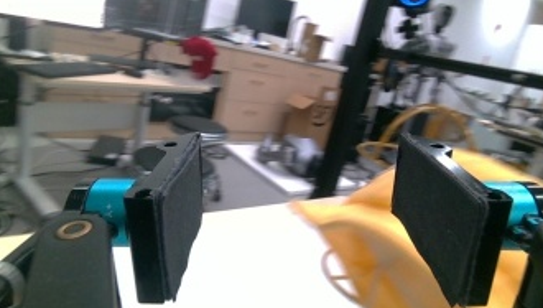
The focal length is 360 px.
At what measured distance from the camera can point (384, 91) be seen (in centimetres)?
366.3

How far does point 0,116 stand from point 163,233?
279.4 centimetres

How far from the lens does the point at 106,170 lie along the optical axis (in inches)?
82.81

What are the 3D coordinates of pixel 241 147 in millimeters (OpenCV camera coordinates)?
(-258, -57, 3027)

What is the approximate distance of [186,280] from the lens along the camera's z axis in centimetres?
41.8

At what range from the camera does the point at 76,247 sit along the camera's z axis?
0.200 ft

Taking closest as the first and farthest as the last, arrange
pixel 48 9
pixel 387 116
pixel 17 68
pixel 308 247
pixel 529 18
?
pixel 308 247 < pixel 17 68 < pixel 48 9 < pixel 387 116 < pixel 529 18

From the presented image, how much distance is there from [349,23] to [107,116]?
3171 millimetres

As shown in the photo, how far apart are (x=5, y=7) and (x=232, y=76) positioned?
1.795 meters

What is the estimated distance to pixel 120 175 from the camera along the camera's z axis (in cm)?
208.2

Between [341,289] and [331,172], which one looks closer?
[341,289]

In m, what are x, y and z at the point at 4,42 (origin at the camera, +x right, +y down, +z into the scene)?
(-1.141, -0.477, 1.477)

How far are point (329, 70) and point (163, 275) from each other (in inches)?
145.27

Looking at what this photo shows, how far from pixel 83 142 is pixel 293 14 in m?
2.321

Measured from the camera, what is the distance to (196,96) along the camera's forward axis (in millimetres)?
2931

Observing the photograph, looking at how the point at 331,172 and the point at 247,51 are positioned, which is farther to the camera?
the point at 247,51

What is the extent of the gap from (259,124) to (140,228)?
325.6 centimetres

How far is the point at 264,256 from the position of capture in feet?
1.652

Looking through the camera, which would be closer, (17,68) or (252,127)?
(17,68)

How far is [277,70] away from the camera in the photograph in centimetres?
321.8

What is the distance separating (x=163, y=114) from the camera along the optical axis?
2.792 metres

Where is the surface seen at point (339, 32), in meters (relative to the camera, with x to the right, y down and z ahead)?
(0.795, -1.420, 4.129)

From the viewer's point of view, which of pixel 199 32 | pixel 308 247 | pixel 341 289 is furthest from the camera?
pixel 199 32
